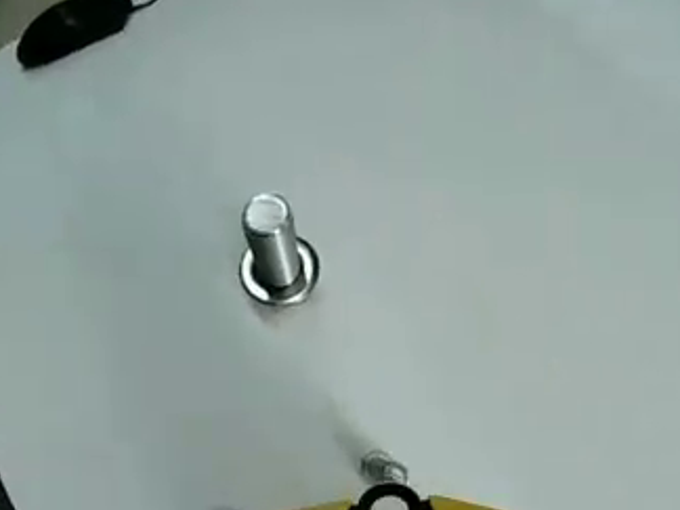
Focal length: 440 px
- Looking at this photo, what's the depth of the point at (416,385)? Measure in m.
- 0.200 metres.
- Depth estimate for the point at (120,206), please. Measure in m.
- 0.239 metres.
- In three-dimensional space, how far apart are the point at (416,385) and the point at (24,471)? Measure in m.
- 0.218 metres.
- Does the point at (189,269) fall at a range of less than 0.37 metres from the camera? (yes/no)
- Yes.
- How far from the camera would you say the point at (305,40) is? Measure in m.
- 0.299 metres.
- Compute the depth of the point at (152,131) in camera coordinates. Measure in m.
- 0.263 metres.
